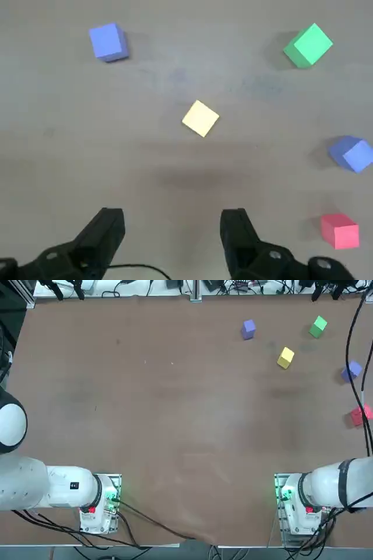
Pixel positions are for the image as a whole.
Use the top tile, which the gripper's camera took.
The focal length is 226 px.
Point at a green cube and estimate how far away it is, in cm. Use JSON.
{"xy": [308, 44], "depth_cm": 48.2}
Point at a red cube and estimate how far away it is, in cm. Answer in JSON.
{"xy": [339, 230], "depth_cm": 55.6}
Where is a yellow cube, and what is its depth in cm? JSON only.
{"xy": [201, 118], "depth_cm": 50.2}
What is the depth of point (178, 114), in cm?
56.3
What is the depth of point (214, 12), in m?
0.52
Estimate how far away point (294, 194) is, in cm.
60.2
